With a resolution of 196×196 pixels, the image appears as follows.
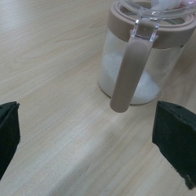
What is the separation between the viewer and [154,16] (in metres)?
0.132

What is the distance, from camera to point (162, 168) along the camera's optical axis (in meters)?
0.166

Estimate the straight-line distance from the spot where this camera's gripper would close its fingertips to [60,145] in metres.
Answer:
0.069

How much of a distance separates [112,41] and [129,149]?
0.106m

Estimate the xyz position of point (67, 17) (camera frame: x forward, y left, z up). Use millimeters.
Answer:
(372, 66, 172)

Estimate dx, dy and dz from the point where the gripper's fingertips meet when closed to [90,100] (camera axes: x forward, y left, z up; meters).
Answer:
(0.097, 0.003, 0.004)

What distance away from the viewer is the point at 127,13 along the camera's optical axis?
0.536 feet

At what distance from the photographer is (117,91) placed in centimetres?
16.0

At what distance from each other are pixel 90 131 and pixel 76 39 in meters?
0.189

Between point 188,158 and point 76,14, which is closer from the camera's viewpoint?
point 188,158

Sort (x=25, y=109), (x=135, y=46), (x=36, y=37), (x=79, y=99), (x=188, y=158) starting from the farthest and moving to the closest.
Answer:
(x=36, y=37), (x=79, y=99), (x=25, y=109), (x=135, y=46), (x=188, y=158)

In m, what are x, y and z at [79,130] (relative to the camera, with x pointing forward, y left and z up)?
(0.180, 0.019, -0.033)

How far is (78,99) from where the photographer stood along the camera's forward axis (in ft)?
0.686

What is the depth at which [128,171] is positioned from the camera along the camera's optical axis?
158 millimetres

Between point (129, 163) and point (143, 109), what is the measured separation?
71mm

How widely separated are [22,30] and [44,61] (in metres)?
0.109

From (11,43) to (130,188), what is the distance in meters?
0.265

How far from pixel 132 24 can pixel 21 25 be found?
0.256 metres

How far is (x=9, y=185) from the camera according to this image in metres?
0.132

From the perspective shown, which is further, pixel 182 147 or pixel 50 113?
pixel 50 113

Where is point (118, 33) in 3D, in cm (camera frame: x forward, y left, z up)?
(16.3, -1.8, 5.8)

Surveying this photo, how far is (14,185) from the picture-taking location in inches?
5.24

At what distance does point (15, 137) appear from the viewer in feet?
0.277

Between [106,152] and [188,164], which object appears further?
[106,152]

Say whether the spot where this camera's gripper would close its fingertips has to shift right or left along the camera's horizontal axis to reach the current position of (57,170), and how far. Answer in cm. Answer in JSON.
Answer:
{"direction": "left", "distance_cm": 2.8}

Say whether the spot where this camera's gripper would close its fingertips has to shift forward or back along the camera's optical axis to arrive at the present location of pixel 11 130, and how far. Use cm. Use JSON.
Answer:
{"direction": "back", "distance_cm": 3.3}

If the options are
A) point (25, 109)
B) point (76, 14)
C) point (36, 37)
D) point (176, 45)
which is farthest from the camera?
point (76, 14)
